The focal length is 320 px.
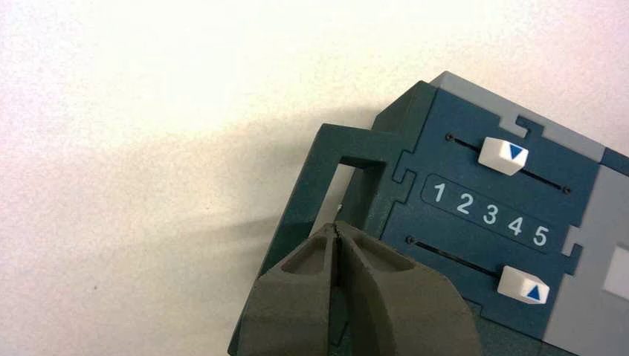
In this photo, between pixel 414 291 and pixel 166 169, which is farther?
pixel 166 169

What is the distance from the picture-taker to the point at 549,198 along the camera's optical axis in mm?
165

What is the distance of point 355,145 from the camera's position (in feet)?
0.51

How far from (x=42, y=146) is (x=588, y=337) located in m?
0.35

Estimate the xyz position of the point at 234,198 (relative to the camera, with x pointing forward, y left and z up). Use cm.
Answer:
(23.1, 5.7, -1.5)

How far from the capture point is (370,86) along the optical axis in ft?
0.81

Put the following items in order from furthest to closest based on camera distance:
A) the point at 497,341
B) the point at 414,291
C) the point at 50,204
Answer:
the point at 50,204, the point at 497,341, the point at 414,291

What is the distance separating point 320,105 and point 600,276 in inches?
7.69

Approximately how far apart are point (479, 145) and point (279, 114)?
136mm

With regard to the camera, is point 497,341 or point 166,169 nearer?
point 497,341

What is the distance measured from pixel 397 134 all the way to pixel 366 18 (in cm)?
14.0

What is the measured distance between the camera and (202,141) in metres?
0.23

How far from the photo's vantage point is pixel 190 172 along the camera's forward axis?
22.9 centimetres

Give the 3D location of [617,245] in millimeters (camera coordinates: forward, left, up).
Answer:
(169, -160, -36)

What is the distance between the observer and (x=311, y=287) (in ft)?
0.26

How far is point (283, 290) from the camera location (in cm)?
7.7

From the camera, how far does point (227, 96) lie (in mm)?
236

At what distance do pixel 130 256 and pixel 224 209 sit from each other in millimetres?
71

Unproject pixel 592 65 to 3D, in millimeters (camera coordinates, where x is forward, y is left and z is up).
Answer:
(271, -235, 95)

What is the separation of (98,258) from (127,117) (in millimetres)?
100

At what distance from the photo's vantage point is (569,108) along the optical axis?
0.27m

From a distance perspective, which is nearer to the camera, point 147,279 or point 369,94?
point 147,279

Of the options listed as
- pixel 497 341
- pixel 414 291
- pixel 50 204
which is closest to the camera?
pixel 414 291
